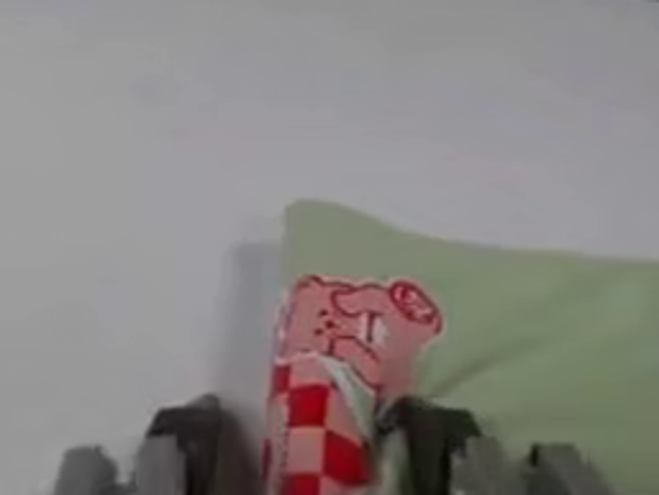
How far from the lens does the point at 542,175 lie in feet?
1.261

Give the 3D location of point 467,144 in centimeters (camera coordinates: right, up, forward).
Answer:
(6.3, 4.7, 39.4)

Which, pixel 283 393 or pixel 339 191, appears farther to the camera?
pixel 339 191

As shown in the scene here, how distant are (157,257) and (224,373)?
5.8cm

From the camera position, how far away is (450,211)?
350 mm

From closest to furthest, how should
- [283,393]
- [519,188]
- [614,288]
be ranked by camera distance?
[283,393], [614,288], [519,188]

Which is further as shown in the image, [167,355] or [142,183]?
[142,183]

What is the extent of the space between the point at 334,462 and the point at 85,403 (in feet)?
0.244

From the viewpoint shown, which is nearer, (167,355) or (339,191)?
(167,355)

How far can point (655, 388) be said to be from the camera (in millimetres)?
284

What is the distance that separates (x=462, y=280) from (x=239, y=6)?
24.2 cm

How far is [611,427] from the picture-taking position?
10.74 inches

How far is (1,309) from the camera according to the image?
0.865 ft

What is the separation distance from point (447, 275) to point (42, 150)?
0.168 meters

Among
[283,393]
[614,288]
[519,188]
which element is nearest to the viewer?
[283,393]

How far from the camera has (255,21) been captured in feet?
1.518

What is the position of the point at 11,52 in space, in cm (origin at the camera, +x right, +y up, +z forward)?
(-15.3, 9.3, 39.1)

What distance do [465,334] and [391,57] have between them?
0.211m

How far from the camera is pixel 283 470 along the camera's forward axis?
9.82 inches

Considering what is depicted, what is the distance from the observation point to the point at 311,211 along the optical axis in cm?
32.6

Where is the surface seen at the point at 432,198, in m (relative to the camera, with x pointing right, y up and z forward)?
(0.042, 0.020, 0.355)

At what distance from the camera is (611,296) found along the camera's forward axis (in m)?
0.317

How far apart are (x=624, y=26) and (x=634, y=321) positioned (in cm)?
29.5
